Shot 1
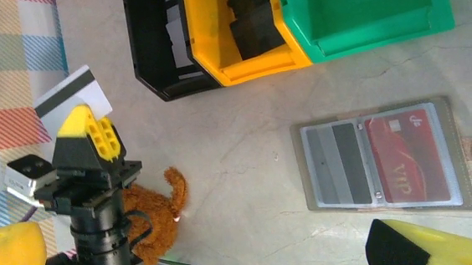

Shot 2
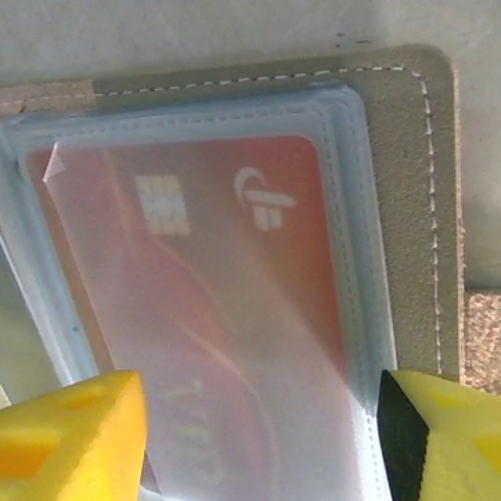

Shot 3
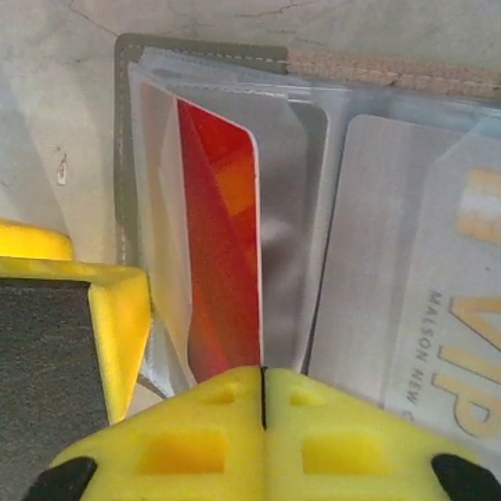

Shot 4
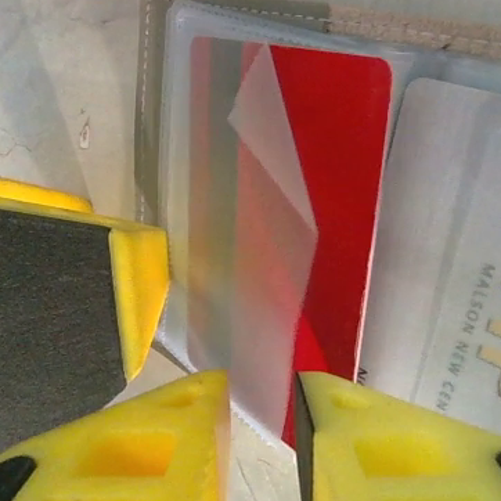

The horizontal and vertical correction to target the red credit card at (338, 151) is 1.4 centimeters to the right and 3.4 centimeters up.
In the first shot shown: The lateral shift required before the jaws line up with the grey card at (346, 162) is 15.3 centimeters to the right.
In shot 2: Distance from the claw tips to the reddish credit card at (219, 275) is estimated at 2.2 centimeters.
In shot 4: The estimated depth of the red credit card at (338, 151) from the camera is 10.3 centimeters.
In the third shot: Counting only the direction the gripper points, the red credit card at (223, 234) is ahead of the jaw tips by 2.8 centimeters.
